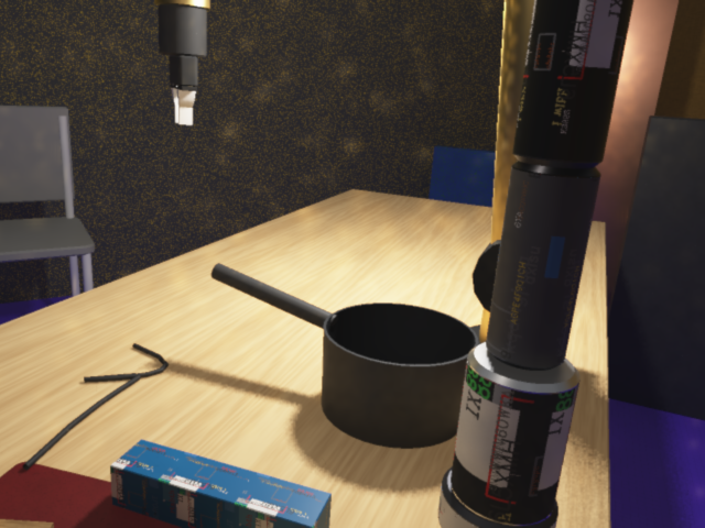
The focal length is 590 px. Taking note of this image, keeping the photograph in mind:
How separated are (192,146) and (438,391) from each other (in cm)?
236.1

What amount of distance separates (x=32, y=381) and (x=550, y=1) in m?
0.658

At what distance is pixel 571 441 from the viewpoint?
646 millimetres

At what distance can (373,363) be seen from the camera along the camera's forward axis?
1.918ft

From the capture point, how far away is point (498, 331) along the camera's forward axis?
0.401 m

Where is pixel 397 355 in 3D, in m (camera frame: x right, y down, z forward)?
(0.056, 0.117, 0.756)

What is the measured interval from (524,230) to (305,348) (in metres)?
0.495

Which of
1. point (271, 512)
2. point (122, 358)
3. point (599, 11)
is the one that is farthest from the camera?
point (122, 358)

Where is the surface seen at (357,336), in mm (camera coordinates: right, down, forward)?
(6, 89, 735)

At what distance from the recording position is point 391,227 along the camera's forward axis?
1529 mm

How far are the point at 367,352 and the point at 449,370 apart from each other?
0.173 m

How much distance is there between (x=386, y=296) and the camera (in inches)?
40.76

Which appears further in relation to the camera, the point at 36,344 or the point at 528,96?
the point at 36,344

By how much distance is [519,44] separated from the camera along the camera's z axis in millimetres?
668

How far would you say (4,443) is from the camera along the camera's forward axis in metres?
0.564

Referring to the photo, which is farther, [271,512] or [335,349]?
[335,349]

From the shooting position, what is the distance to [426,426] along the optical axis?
1.989ft

